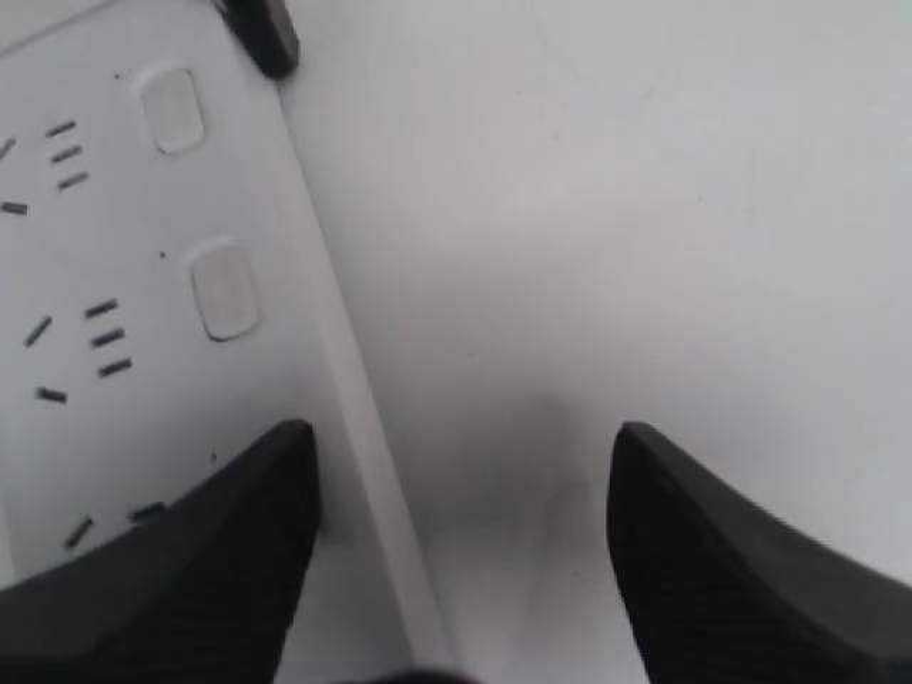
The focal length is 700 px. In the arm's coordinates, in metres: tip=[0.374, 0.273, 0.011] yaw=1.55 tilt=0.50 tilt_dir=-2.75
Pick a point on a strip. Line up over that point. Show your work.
Strip: at (43, 327)
Going straight down, the gripper lands at: (488, 486)
Error right in the picture ≈ -0.087 m
Error up in the picture ≈ 0.031 m
Picture right, in the arm's axes = (cos(yaw), sin(yaw)) = (cos(1.55), sin(1.55)) = (0.021, 1.000)
Picture up, in the arm's axes = (-sin(yaw), cos(yaw)) = (-1.000, 0.021)
Move = error right × picture right + error up × picture up = -0.087 × (0.021, 1.000) + 0.031 × (-1.000, 0.021) = (-0.033, -0.086) m
Target = tip + move = (0.374, 0.273) + (-0.033, -0.086) = (0.341, 0.187) m
Distance to move = √((-0.033)² + (-0.086)²) = 0.092 m
Lined up before the move (within 0.02 m)? 0.092 ≥ 0.02, so no
